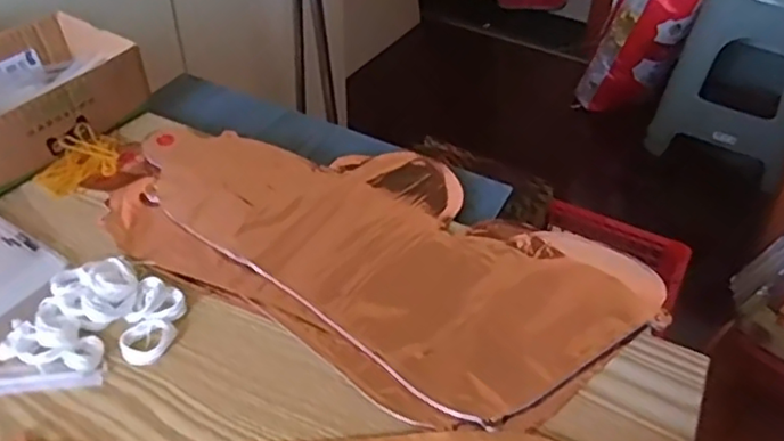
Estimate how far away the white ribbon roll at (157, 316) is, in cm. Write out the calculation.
Opposite edges: (167, 284), (134, 366)
True span: about 6.2 cm
Span in pixels = sqrt((167 - 134)^2 + (366 - 284)^2) = 88 px
Focal length: about 700 px
Depth = focal length * true span / span in pixels = 700 * 6.2 / 88 = 49.3 cm
